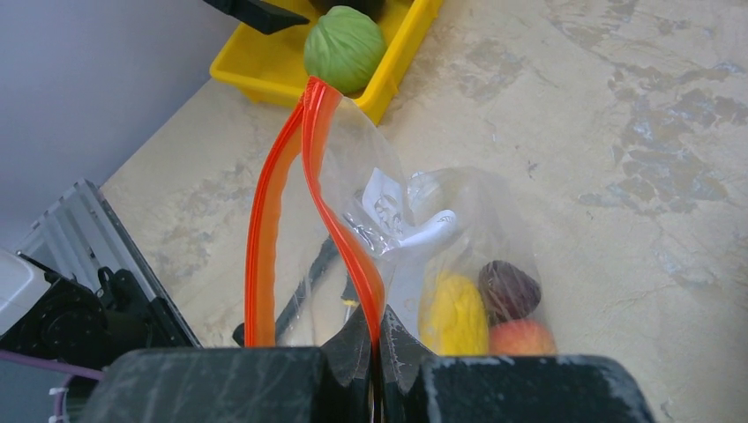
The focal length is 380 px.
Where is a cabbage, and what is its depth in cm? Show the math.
Pixel: (344, 46)
Edge pixels: (311, 31), (377, 66)
Apparent span = sqrt((377 - 311)^2 + (66 - 31)^2) = 75 px
Physical span ≈ 8.3 cm
Distance = focal length * physical span / apparent span = 380 * 8.3 / 75 = 42.1 cm
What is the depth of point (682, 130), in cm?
35.6
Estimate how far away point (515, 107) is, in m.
0.417
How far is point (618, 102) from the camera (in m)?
0.385
